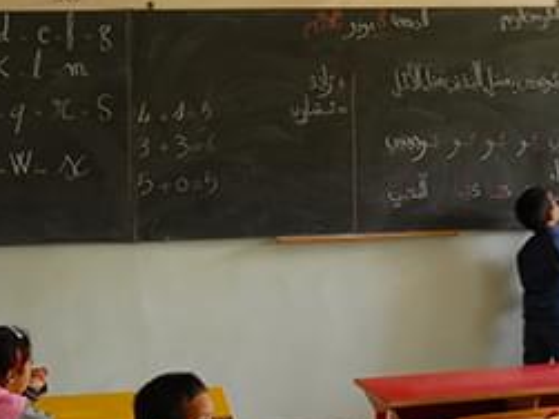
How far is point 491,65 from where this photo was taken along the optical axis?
19.5 feet

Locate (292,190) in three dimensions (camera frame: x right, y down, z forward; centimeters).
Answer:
(6, -8, 591)

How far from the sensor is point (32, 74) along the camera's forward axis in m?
5.80

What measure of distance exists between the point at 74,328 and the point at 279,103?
1.28 metres

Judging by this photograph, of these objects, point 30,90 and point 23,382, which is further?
point 30,90

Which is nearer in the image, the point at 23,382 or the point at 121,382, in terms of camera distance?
the point at 23,382

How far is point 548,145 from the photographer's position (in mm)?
5978

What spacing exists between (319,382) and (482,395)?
7.12 feet

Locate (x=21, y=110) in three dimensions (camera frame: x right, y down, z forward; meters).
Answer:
(-1.07, -0.41, 5.80)

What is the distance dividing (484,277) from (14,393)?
2802 mm

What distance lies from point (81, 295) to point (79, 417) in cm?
196

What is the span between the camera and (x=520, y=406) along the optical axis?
13.6 ft

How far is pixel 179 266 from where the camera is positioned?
594 cm

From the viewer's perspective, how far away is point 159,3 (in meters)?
5.85

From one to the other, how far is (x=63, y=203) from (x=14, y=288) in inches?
16.2

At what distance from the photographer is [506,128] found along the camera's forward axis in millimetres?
5956

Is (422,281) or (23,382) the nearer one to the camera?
(23,382)

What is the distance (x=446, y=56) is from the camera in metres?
5.92

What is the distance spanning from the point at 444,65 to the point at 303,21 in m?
0.64

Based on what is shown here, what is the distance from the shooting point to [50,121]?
5817 millimetres

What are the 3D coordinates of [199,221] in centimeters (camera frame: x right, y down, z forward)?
(-34, 5, 589)
